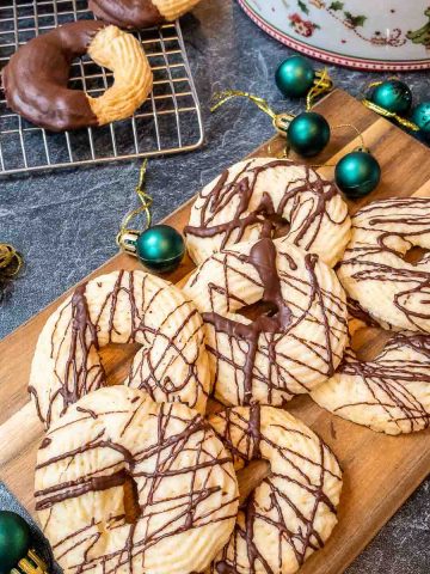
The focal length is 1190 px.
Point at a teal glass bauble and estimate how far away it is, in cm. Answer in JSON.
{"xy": [357, 173], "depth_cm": 53.2}
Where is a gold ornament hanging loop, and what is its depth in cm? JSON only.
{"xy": [145, 208], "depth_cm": 54.9}
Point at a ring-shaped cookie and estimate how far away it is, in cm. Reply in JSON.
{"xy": [122, 324], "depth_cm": 49.0}
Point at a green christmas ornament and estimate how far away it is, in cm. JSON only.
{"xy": [152, 238], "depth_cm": 51.1}
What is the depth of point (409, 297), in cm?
49.2
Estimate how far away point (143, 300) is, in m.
0.489
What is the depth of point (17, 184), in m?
0.582
